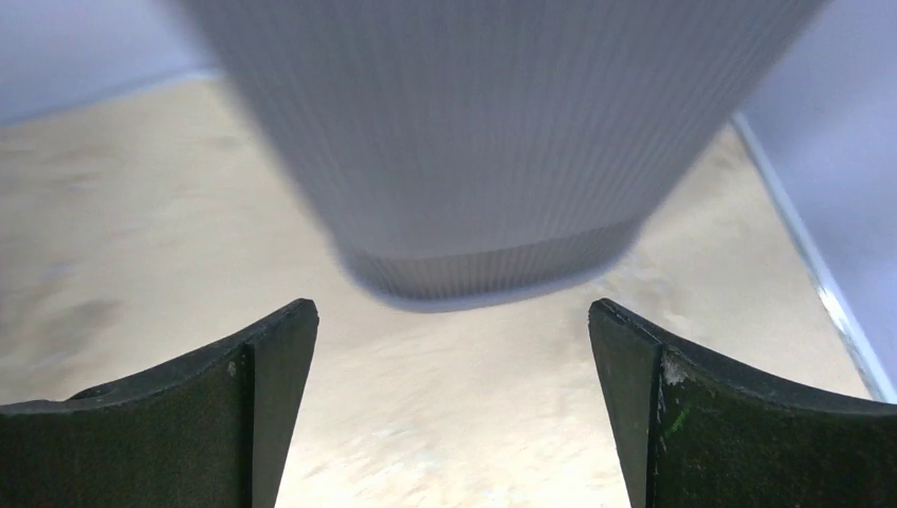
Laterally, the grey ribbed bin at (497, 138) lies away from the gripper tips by 0.6 inches to the right.
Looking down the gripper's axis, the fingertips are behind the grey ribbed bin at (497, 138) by 2.1 inches.
